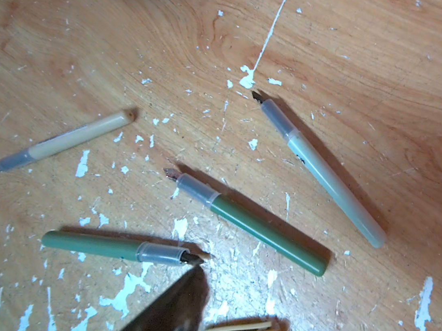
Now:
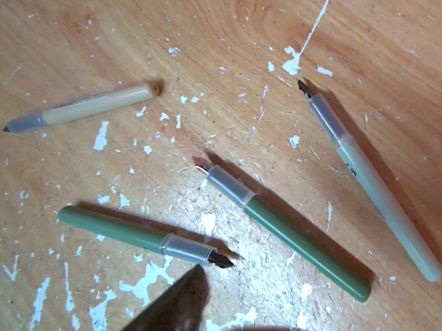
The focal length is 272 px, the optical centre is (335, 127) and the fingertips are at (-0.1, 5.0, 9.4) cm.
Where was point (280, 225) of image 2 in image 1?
[244, 218]
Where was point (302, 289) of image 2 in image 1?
[268, 276]
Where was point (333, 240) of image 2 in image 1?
[292, 226]
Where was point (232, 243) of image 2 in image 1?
[203, 243]
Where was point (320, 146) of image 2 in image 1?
[275, 145]
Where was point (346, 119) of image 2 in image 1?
[294, 119]
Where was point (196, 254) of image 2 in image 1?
[170, 256]
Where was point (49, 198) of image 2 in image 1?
[34, 227]
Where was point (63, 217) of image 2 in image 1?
[47, 242]
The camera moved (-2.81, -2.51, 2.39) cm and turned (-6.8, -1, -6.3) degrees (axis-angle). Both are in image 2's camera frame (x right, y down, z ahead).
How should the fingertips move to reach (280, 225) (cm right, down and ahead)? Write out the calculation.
Match in image 1: (244, 218)
Lens distortion: small
With the camera's turn undone = (244, 218) rotated by (6.8, 1, 6.3) degrees = (244, 173)
Disparity in y = 173 - 225 = -52 px
Pixels from centre = 173 - 127 = 46 px
Depth = (focal length · move down - pixels from centre · move ahead) / disparity = (272 · (-2.51) - 46 · 2.39) / (-52) = (-682.72 - 109.94) / (-52) = -792.66 / (-52) = 15.2 cm
Right of the camera ≈ -3.1 cm
Down from the camera ≈ 5.2 cm
From the fingertips = (right, down, depth) - fingertips = (-3.1, 5.2, 15.2) - (-0.1, 5.0, 9.4) = (-3.0, 0.2, 5.8) cm
Would closing now pinch that exact spot? no
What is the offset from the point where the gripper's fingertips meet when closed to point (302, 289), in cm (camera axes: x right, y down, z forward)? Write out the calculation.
Match in image 1: (268, 276)
Lens distortion: small
With the camera's turn undone = (268, 276) rotated by (6.8, 1, 6.3) degrees = (263, 229)
Disparity in y = 229 - 289 = -60 px
Pixels from centre = 229 - 127 = 102 px
Depth = (focal length · move down - pixels from centre · move ahead) / disparity = (272 · (-2.51) - 102 · 2.39) / (-60) = (-682.72 - 243.78) / (-60) = -926.5 / (-60) = 15.4 cm
Right of the camera ≈ -1.8 cm
Down from the camera ≈ 8.7 cm
From the fingertips = (right, down, depth) - fingertips = (-1.8, 8.7, 15.4) - (-0.1, 5.0, 9.4) = (-1.7, 3.7, 6.0) cm
Would closing now pinch that exact spot? no
